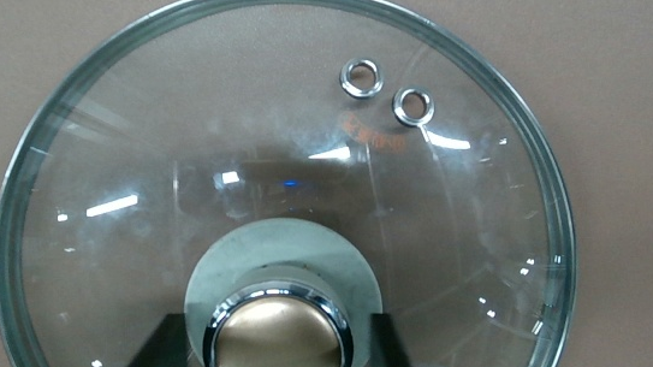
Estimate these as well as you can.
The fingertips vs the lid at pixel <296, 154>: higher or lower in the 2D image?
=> lower
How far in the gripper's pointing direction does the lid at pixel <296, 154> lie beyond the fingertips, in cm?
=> 4.3 centimeters
